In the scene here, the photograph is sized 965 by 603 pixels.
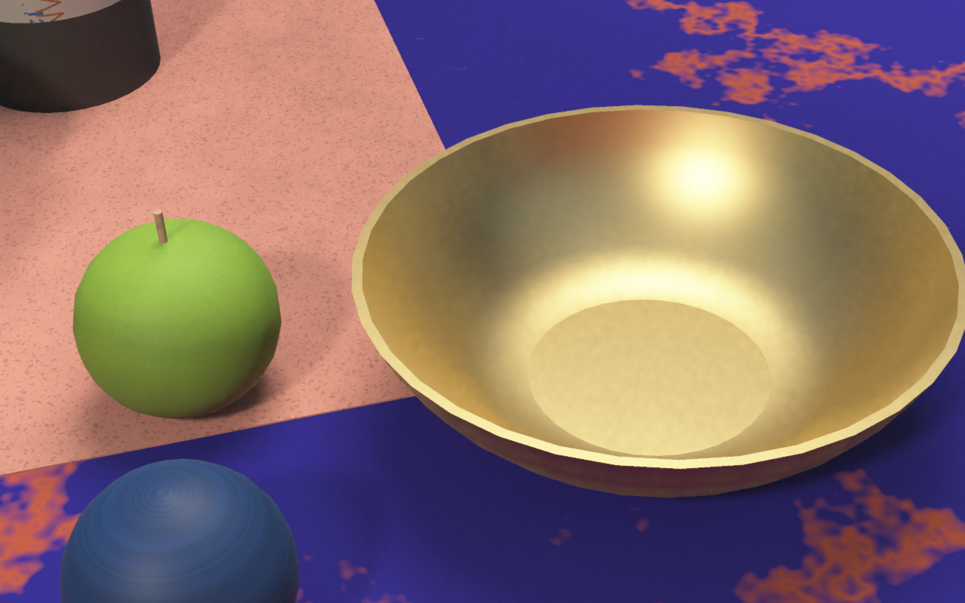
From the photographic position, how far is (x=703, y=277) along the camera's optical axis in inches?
19.04

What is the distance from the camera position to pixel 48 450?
1.428 ft

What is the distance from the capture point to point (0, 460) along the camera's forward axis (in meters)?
0.433

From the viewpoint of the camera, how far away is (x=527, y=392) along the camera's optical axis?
444 millimetres

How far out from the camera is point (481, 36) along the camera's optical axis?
0.640 metres

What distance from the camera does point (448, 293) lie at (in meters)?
0.460

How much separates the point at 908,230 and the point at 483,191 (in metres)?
0.134

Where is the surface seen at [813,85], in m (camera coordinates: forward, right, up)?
(0.598, 0.134, 0.088)

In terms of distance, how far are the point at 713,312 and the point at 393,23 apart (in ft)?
0.811

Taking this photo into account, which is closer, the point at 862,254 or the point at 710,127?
the point at 862,254

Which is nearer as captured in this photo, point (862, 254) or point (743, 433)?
point (743, 433)

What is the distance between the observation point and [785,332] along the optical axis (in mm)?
462

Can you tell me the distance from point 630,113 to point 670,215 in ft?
0.120

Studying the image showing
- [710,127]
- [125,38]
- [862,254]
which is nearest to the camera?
[862,254]

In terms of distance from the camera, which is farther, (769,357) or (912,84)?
(912,84)

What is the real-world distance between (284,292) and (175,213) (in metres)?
0.067

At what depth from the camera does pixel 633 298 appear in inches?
18.89

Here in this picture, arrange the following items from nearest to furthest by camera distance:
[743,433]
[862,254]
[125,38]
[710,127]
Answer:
[743,433], [862,254], [710,127], [125,38]

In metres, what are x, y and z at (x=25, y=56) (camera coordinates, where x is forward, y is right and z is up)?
(0.580, -0.180, 0.097)

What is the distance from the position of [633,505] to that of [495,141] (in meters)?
0.135

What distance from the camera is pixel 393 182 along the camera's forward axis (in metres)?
0.547

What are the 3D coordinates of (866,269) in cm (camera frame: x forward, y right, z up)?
(45.3, 11.8, 1.0)

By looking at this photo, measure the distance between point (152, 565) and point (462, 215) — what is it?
182 millimetres
